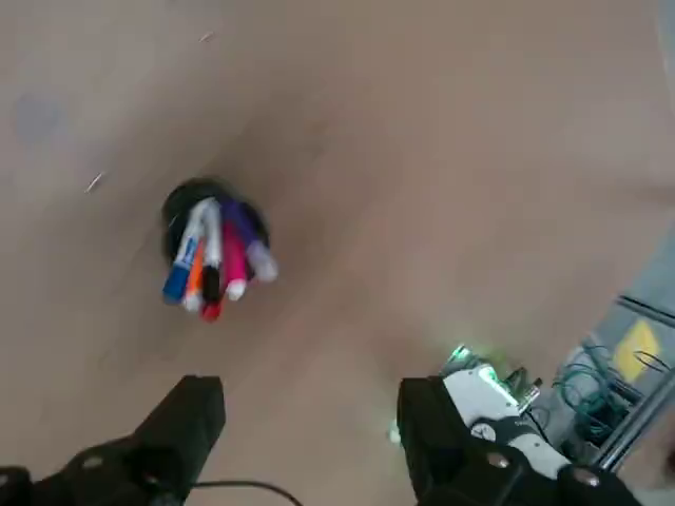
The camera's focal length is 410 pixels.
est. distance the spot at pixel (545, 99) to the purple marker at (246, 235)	48.1 centimeters
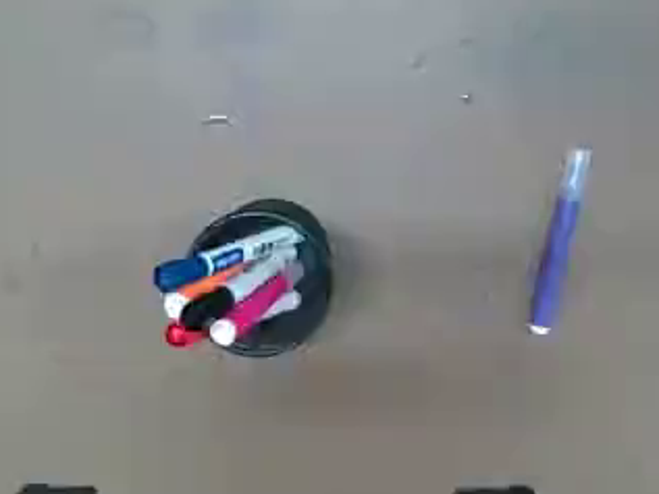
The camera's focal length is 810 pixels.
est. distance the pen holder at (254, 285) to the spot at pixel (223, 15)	19.5 centimeters
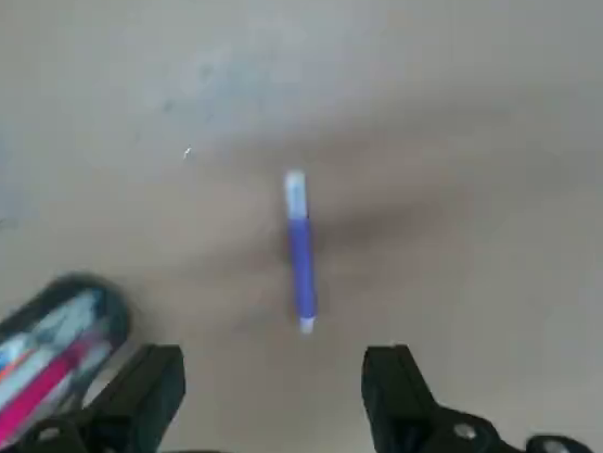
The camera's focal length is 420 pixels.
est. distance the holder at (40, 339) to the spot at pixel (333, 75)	29.2 centimeters
